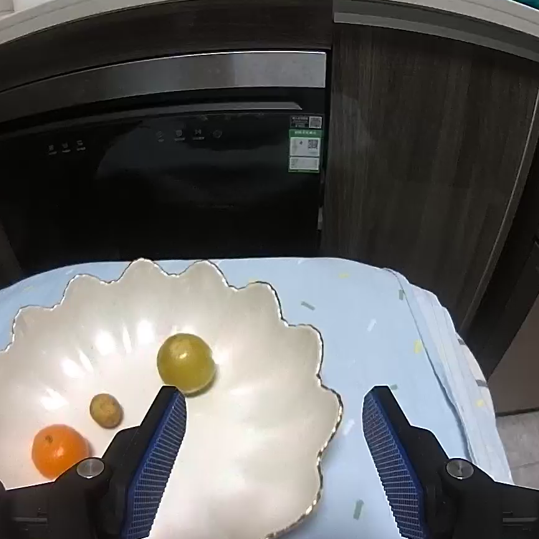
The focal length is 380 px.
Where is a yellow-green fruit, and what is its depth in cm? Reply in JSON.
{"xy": [187, 365], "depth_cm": 28.3}
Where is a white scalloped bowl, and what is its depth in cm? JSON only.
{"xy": [245, 480], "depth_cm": 24.4}
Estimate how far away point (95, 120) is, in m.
0.469
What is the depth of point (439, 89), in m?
0.427
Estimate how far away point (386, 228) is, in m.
0.583
